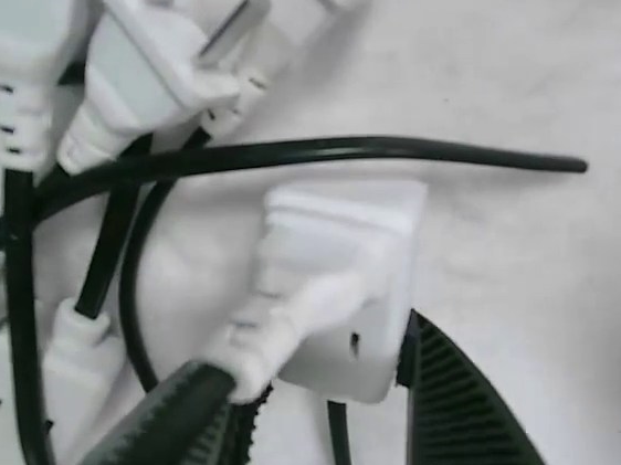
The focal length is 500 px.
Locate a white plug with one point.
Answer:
(293,304)

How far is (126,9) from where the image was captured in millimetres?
79

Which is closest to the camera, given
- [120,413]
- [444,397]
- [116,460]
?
[116,460]

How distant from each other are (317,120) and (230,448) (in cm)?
6.1

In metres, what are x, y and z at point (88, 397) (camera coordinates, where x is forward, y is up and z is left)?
(0.122, -0.040, 0.054)

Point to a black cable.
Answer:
(347, 151)

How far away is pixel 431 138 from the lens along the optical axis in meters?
0.096

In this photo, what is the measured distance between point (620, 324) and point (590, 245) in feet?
0.092

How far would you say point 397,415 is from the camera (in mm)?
140

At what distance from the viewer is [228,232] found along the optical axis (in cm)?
10.5

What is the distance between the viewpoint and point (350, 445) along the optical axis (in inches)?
5.69

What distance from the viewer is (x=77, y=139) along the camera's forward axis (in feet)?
0.305

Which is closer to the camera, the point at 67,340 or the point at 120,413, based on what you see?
the point at 67,340

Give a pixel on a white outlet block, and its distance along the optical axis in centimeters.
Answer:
(347, 272), 10.0 centimeters

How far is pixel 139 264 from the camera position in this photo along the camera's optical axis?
0.109 metres

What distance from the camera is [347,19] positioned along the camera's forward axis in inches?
3.32

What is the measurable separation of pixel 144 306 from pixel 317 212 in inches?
1.85

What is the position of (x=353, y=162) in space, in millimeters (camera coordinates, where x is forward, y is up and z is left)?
(98, 14, -8)

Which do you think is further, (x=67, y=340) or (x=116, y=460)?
(x=67, y=340)

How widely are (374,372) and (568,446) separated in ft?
0.262
